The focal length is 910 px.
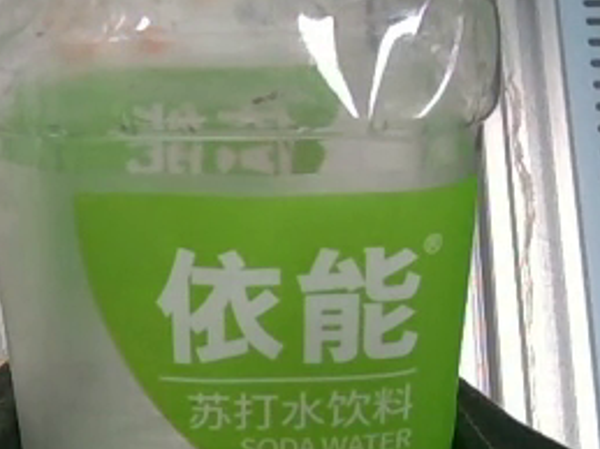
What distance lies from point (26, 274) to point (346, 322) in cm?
3.3

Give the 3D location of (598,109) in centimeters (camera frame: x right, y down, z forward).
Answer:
(13.7, -5.3, 43.0)

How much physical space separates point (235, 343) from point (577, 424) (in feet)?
1.078

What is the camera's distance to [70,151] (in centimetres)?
8.4

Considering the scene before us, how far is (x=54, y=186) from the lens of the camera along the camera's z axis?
3.38 inches

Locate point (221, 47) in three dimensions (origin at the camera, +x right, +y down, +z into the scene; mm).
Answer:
(-7, -16, 82)

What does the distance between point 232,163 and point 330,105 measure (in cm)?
1.0

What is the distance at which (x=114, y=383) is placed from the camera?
92 millimetres

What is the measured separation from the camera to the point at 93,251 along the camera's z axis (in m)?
0.087

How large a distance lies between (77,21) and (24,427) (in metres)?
0.047

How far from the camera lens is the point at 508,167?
1.380 ft

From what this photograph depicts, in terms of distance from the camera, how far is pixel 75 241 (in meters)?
0.087

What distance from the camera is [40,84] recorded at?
8.4 centimetres

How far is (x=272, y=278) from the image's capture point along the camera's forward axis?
0.087 metres

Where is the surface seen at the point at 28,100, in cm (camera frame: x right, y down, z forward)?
(-2.6, -1.2, 8.4)

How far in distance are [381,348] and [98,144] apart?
0.113ft

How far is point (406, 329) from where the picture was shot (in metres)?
0.092
